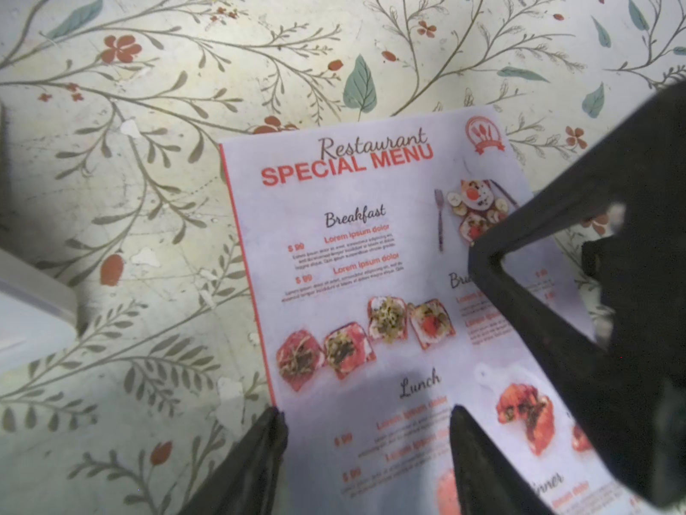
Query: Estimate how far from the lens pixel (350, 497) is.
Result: ~9.8 cm
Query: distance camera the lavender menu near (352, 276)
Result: ~11.9 cm
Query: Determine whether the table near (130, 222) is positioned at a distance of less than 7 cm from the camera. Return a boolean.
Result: False
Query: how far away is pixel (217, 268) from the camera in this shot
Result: ~11.3 cm
